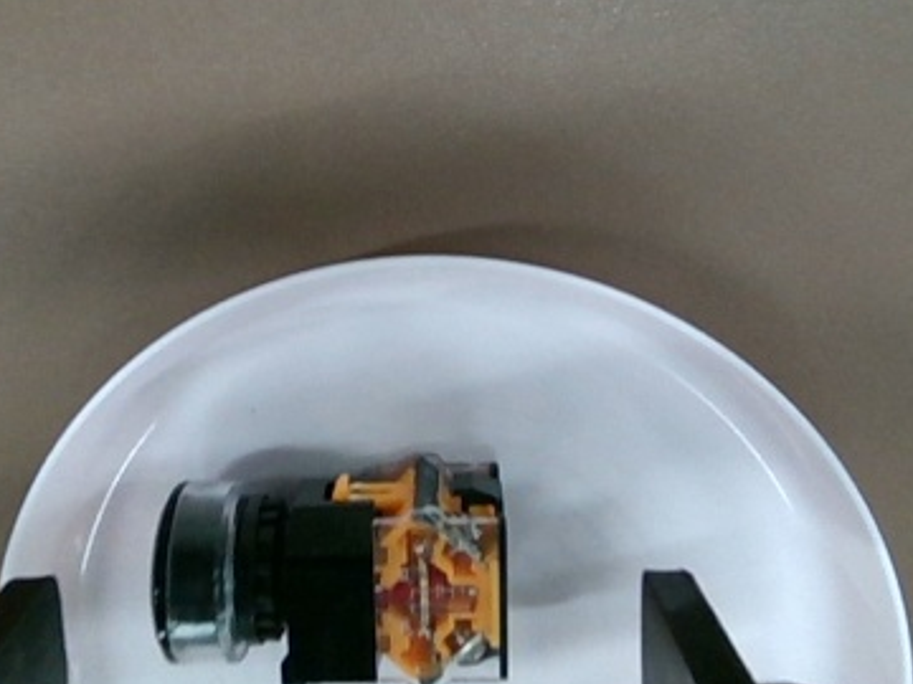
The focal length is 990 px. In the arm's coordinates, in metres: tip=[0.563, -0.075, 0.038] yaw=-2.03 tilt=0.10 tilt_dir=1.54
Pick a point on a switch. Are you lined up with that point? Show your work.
Switch: at (336, 594)
Spot straight below the gripper: (369, 527)
Gap right in the picture ≈ -0.006 m
Gap up in the picture ≈ -0.012 m
Picture right, in the arm's axes = (cos(yaw), sin(yaw)) = (cos(-2.03), sin(-2.03)) = (-0.443, -0.896)
Picture up, in the arm's axes = (-sin(yaw), cos(yaw)) = (0.896, -0.443)
Move = gap right × picture right + gap up × picture up = -0.006 × (-0.443, -0.896) + (-0.012) × (0.896, -0.443) = (-0.008, 0.011) m
Target = tip + move = (0.563, -0.075) + (-0.008, 0.011) = (0.555, -0.064) m
Distance to move = √((-0.008)² + 0.011²) = 0.014 m
Lined up (within 0.02 m)? 0.014 < 0.02, so yes
